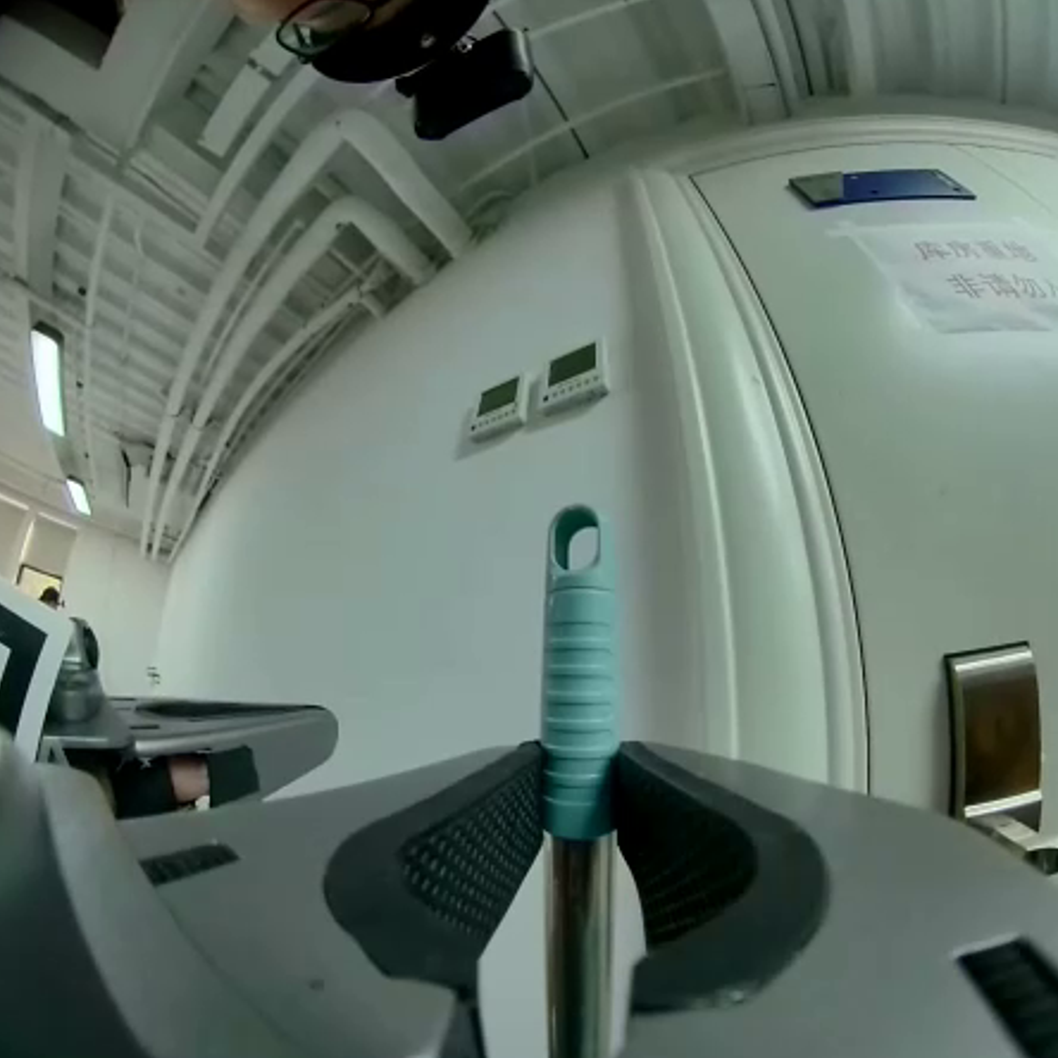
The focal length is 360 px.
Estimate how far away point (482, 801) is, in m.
0.069
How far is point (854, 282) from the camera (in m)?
0.282
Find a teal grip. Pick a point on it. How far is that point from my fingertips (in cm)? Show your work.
Where the fingertips would meet: at (553, 728), depth: about 10.7 cm
Teal grip: at (580, 685), depth: about 9.8 cm
Ahead = object depth - fingertip depth = 9.8 - 10.7 = -0.9 cm
Right of the fingertips: about 0.8 cm
Down from the fingertips: about -1.8 cm
Total distance = sqrt(ahead^2 + right^2 + down^2) = sqrt((-0.9)^2 + 0.8^2 + (-1.8)^2) = 2.2 cm
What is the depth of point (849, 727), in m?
0.191
